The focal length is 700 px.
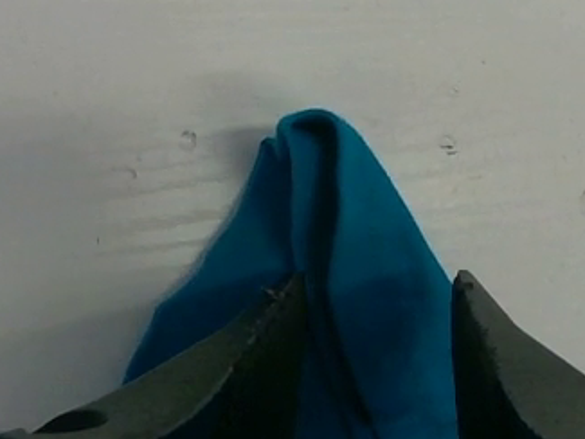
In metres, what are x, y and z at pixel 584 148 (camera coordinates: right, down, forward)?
(0.078, -0.019, 0.179)

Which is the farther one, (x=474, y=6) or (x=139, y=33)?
(x=474, y=6)

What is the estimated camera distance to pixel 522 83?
174 mm

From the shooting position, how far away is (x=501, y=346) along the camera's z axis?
0.101 metres

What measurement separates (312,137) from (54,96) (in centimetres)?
5.1

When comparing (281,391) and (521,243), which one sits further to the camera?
(521,243)

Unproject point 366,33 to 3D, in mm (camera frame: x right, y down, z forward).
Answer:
(17, -43, 162)

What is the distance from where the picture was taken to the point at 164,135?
148 millimetres

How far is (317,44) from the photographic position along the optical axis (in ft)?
0.519

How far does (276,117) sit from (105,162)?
3.6cm

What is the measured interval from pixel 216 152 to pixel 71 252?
0.113ft

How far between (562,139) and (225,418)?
0.129 metres

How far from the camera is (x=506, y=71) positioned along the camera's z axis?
0.566 ft

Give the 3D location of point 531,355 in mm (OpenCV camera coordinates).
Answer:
(35, 20, 98)

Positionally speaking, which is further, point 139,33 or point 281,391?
point 139,33

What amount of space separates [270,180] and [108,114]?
35 millimetres

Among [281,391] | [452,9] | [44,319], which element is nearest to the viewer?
[281,391]

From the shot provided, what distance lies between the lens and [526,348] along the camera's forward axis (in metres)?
0.101

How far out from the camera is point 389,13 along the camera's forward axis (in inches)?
6.43

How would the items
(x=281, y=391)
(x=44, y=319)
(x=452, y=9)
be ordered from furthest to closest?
(x=452, y=9)
(x=44, y=319)
(x=281, y=391)

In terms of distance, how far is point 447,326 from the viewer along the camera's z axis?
160mm

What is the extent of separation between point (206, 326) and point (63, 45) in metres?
0.061

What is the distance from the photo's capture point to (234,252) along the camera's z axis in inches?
5.88
